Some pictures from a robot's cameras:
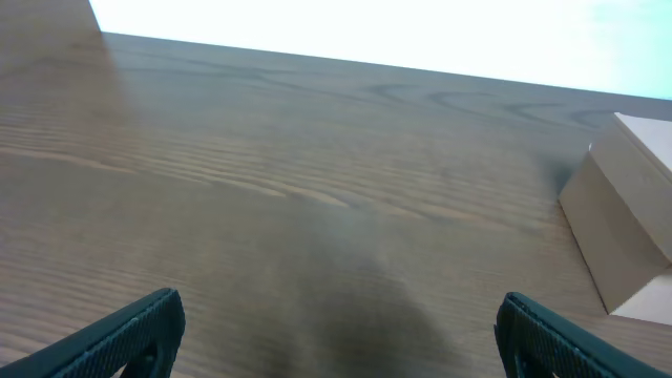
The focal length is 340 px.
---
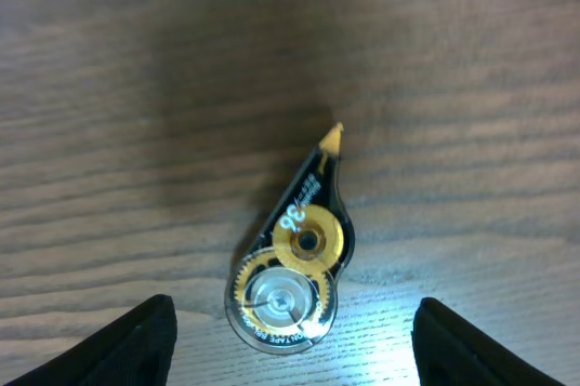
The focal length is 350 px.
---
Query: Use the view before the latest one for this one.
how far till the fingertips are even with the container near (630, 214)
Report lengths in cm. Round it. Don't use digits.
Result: fourteen centimetres
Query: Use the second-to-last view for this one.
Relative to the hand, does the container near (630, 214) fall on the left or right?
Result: right
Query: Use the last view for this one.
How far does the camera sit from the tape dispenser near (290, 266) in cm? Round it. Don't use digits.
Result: fourteen centimetres
